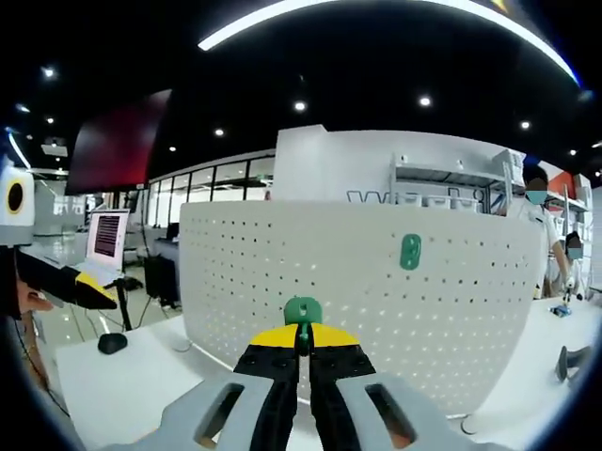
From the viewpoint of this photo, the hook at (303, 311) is 13cm away.
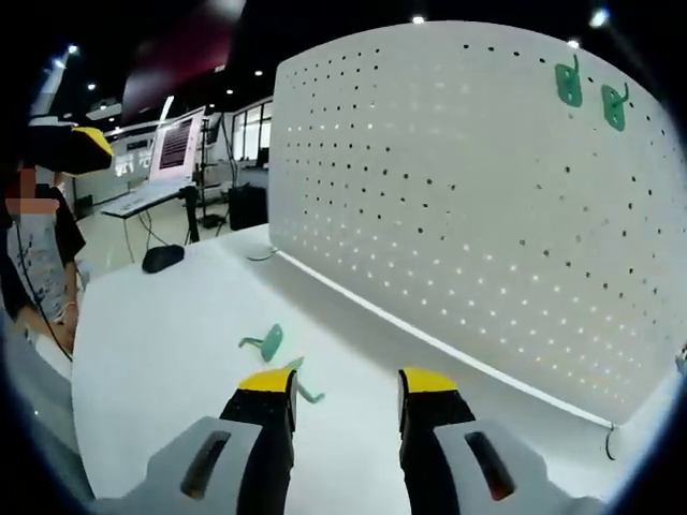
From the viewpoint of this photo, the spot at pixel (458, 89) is 14cm away.
